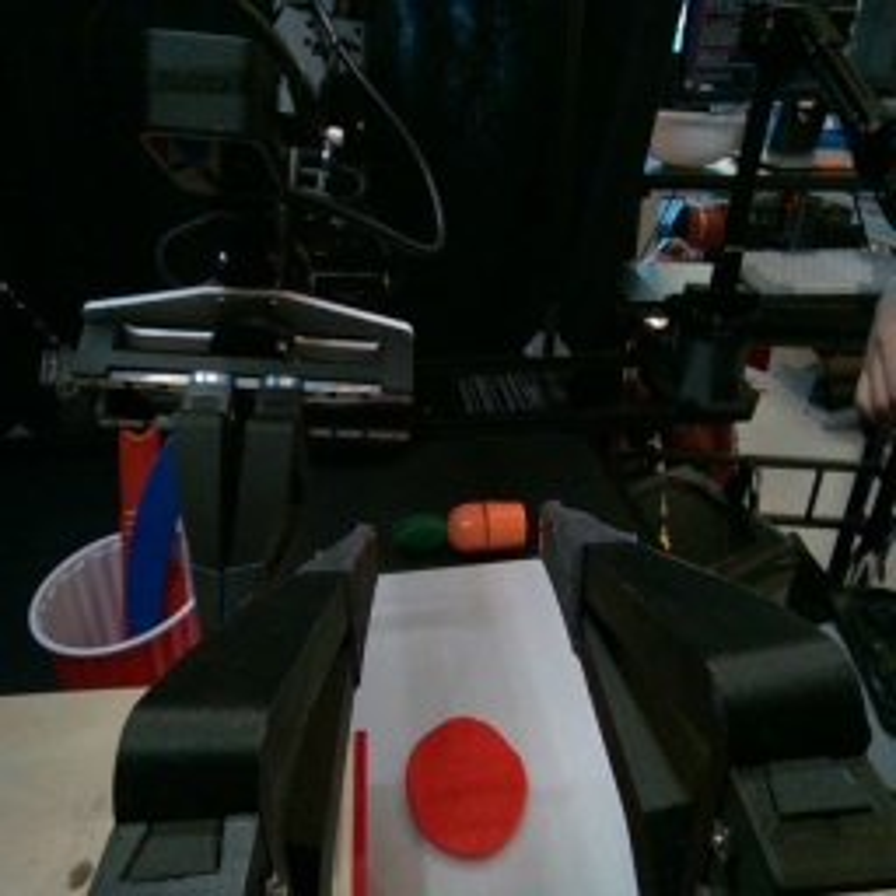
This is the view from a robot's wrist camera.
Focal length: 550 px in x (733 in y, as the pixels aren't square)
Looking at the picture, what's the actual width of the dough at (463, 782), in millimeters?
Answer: 76 mm
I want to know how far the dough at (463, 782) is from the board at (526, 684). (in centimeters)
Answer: 9.1 cm
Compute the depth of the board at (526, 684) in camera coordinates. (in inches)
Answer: 16.5 in
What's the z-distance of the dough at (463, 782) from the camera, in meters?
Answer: 0.347 m
